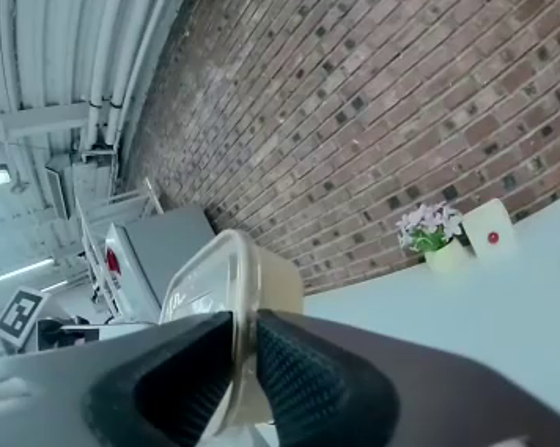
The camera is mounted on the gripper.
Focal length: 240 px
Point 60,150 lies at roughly 69in from the camera.
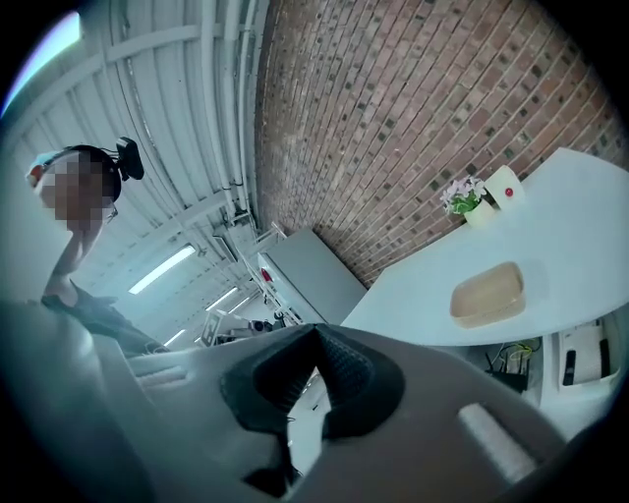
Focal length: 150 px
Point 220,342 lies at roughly 7in from the camera.
